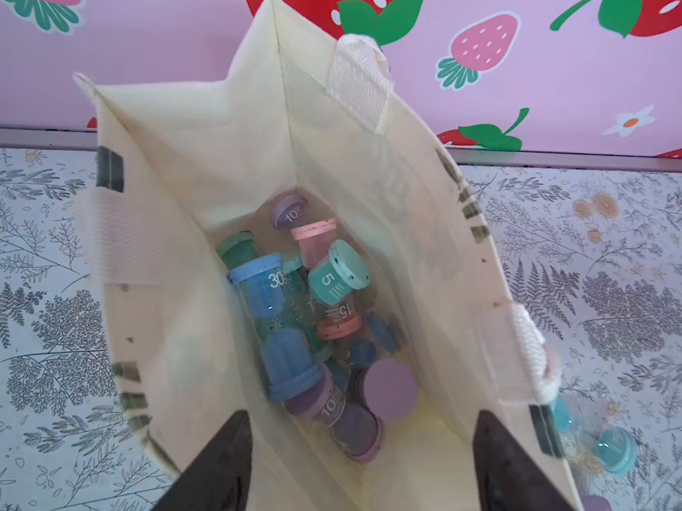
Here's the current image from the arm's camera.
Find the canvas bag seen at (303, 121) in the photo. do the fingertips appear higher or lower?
lower

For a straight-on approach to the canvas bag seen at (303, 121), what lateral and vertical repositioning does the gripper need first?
4.5cm to the left, then 3.3cm up

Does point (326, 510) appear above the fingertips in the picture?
no

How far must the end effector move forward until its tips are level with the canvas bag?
19.2cm

